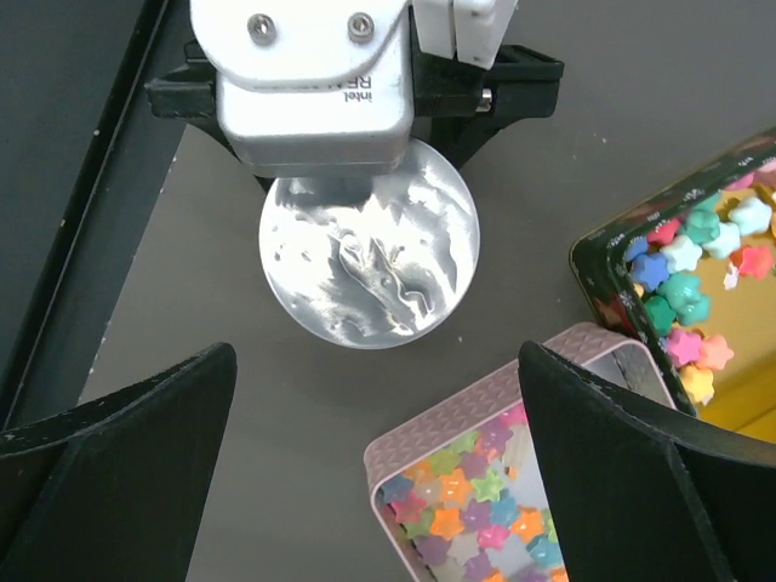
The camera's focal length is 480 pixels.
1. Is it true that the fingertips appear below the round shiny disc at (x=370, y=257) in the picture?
Yes.
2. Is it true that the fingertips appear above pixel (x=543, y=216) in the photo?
No.
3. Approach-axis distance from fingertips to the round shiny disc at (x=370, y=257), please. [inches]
Along the gripper's pointing direction, the round shiny disc at (x=370, y=257) lies ahead of the fingertips by 1.9in.
